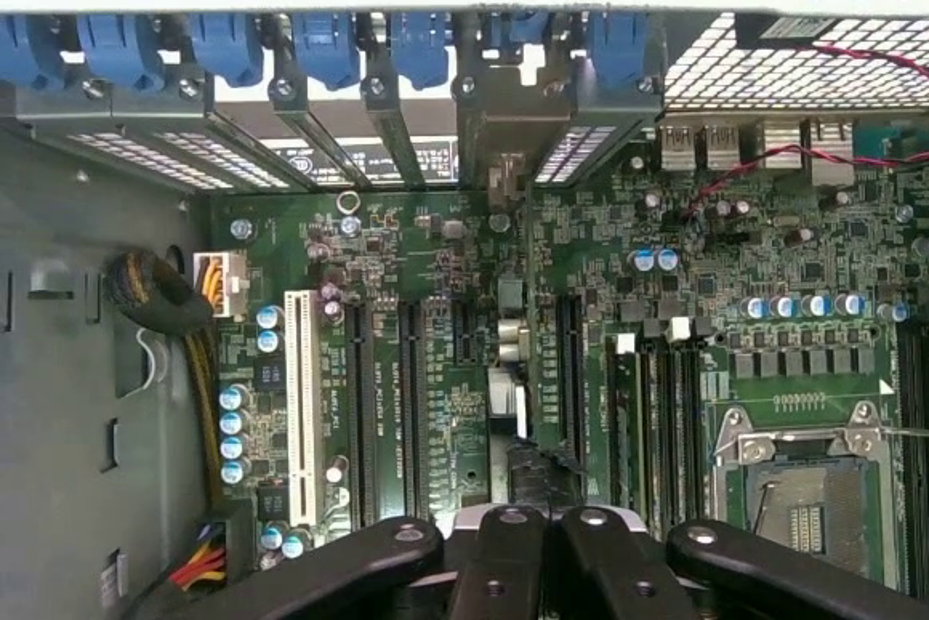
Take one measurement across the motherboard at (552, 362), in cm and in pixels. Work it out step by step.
Physical size ≈ 27.4 cm
Opposite edges: (222, 364), (898, 361)
Apparent size = √((898 - 222)² + (364 - 361)²) = 676 px
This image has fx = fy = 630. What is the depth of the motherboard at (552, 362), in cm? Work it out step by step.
Depth = focal length × physical size / apparent size = 630 × 27.4 / 676 = 25.5 cm
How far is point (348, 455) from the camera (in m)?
0.242
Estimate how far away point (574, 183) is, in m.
0.245
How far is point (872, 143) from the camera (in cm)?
25.6
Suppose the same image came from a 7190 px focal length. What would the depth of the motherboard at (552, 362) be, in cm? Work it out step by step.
Depth = focal length × physical size / apparent size = 7190 × 27.4 / 676 = 291.4 cm
